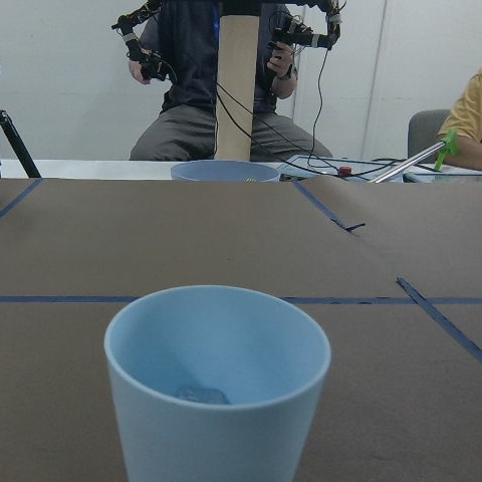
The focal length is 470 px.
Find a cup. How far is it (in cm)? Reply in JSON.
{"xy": [220, 367], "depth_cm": 19.8}
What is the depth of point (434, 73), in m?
2.524
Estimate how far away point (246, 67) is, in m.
1.241
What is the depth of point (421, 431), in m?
0.238
